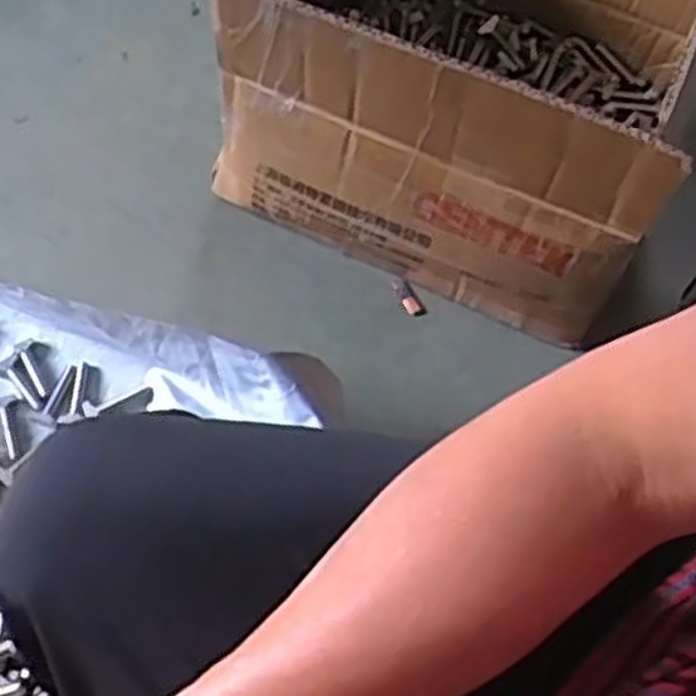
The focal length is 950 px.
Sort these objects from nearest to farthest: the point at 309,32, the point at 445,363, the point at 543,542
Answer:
the point at 543,542 → the point at 309,32 → the point at 445,363

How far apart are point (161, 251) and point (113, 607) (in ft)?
1.60

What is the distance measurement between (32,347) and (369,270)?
0.30 metres

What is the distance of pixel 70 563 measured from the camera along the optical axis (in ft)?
1.27

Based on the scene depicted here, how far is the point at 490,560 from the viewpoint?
1.142ft

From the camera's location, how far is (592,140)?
0.59m

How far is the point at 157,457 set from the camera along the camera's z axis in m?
0.42

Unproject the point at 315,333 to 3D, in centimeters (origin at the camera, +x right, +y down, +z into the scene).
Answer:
(-2.7, -1.3, 80.5)

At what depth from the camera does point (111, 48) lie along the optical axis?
93.8 cm

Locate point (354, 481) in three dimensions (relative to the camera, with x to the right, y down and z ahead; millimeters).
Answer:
(3, 58, 421)

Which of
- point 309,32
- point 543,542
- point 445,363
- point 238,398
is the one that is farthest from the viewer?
point 445,363

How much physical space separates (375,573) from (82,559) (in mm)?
123

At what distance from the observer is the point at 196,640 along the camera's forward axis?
0.39 meters

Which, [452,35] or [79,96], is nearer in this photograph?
[452,35]

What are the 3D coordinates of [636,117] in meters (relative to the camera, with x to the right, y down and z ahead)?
(0.247, -0.198, 0.819)

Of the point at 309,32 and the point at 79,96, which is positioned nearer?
the point at 309,32

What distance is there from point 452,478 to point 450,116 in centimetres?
34.5

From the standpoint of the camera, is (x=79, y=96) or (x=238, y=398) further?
(x=79, y=96)

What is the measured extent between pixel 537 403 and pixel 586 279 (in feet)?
1.25

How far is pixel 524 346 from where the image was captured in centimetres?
82.0

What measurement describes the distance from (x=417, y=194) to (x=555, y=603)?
0.42 m

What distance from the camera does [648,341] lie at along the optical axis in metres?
0.34

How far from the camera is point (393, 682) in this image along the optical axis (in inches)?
13.73
